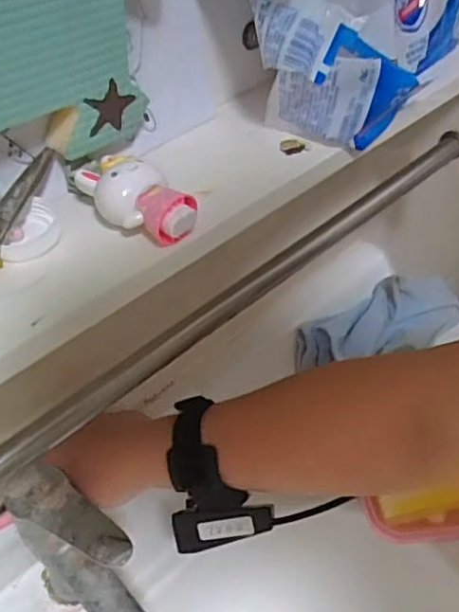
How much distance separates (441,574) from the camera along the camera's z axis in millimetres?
531

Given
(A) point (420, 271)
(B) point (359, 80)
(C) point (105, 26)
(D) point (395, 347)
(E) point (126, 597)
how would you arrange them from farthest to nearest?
(A) point (420, 271)
(D) point (395, 347)
(E) point (126, 597)
(B) point (359, 80)
(C) point (105, 26)

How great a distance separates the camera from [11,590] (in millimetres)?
494

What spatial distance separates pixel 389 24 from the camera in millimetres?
390

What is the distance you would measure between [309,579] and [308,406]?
0.28m

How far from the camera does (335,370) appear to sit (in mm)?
388

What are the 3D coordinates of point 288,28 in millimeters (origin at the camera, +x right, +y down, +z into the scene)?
(31, -146, 340)

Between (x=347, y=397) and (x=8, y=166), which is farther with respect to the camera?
(x=347, y=397)

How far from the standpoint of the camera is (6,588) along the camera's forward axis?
0.49 metres

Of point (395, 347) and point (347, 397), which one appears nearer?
point (347, 397)

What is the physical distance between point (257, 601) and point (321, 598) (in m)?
0.06

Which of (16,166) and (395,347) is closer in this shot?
(16,166)

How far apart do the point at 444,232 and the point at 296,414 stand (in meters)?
0.69

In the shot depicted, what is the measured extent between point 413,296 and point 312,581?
316 mm

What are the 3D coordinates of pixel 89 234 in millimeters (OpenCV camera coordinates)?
(-75, -38, 332)

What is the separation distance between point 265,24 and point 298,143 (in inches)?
2.78

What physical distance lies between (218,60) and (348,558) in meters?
0.44

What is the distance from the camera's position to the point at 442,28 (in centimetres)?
44.7

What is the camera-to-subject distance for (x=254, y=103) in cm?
44.5

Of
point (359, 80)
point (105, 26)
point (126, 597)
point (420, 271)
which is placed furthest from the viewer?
point (420, 271)

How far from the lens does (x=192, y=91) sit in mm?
403

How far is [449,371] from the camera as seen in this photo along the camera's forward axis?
347 millimetres

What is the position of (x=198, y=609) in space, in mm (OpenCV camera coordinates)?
(-30, 296, 580)
